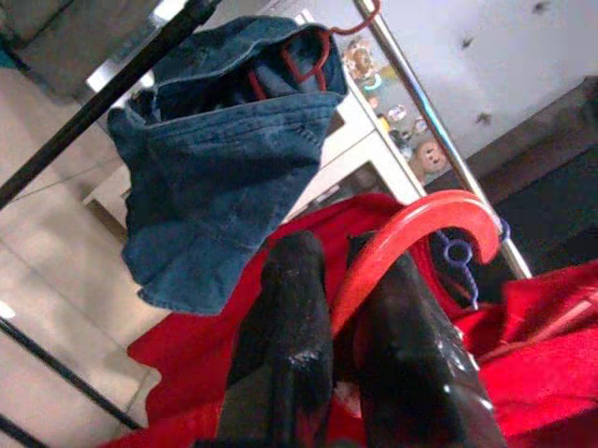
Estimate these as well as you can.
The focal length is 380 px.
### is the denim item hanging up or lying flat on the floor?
it's hanging up.

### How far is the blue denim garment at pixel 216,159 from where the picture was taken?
Around 45 cm.

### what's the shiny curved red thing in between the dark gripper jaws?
it looks like the hook of a red clothes hanger.

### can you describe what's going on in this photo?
a robot's or hand-held gripper's dark jaws are reaching in among clothes near a metal rail, with a curved red hook between them. there's denim clothing hanging on one side and bright red fabric around the gripper. a tiled floor and some pale furniture with small items on it are in the background.

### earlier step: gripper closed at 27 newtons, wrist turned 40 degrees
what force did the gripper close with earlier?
27 newtons

